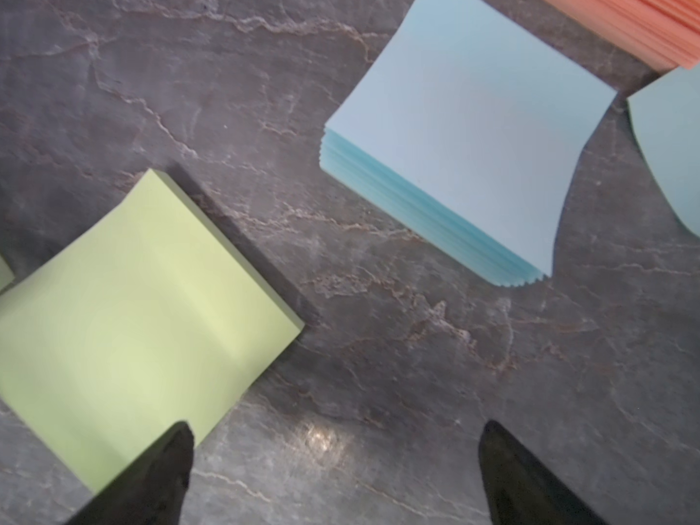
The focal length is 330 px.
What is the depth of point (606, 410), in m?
0.128
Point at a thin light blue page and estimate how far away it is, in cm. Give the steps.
Location: (474, 110)
Edges: (383, 50), (571, 175)
Size in pixels = √((571 − 383)² + (175 − 50)²) = 226 px
Actual size ≈ 7.8 cm
Depth = focal length × actual size / size in pixels = 330 × 7.8 / 226 = 11.4 cm
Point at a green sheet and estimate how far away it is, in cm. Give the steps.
Location: (130, 341)
Edges: (32, 429), (232, 246)
Size in pixels = √((232 − 32)² + (429 − 246)²) = 271 px
Actual size ≈ 9.2 cm
Depth = focal length × actual size / size in pixels = 330 × 9.2 / 271 = 11.2 cm
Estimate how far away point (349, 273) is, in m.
0.129
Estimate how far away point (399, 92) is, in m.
0.111
